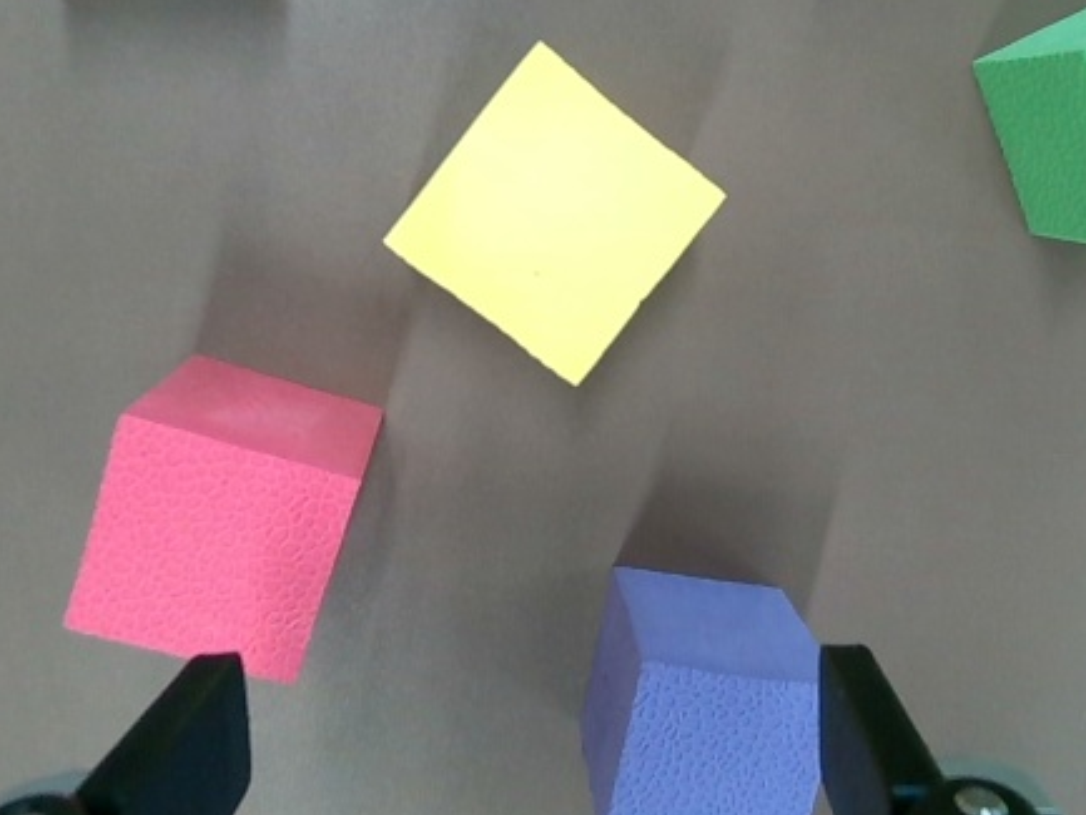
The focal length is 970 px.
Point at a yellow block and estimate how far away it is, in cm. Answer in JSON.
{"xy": [560, 209], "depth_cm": 23.8}
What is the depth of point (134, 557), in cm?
24.2
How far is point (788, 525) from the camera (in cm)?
32.7
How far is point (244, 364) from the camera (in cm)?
29.5
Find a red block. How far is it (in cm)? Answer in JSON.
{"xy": [231, 482], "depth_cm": 24.1}
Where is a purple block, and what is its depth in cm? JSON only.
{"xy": [701, 720], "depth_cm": 26.9}
